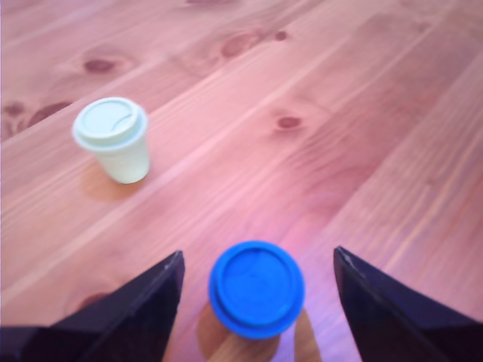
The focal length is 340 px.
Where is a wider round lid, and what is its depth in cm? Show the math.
Position in the image: (257, 289)
Opposite edges: (256, 241), (256, 338)
Size in the image = 338 - 241 = 97 px
True size: about 3.5 cm
Depth = focal length * true size / size in the image = 340 * 3.5 / 97 = 12.3 cm
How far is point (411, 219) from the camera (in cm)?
19.0
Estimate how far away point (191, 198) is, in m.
0.196
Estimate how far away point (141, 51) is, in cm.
27.6
